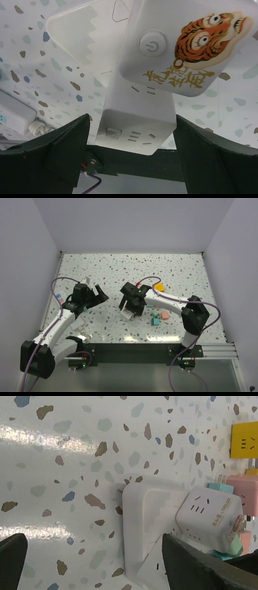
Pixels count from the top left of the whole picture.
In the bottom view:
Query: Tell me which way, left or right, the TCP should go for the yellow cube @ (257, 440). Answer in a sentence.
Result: For the yellow cube @ (257, 440), it's right.
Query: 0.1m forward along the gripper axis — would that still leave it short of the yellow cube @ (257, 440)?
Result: Yes.
